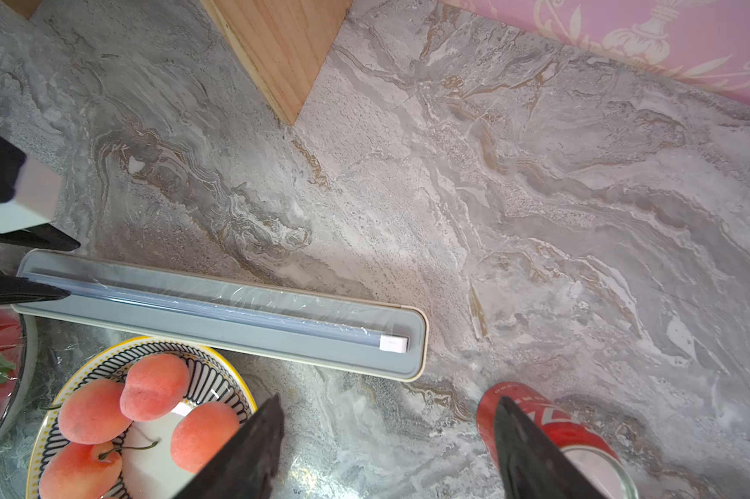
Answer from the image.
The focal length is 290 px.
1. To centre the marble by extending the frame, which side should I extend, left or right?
right
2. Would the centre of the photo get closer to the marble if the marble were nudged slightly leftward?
yes
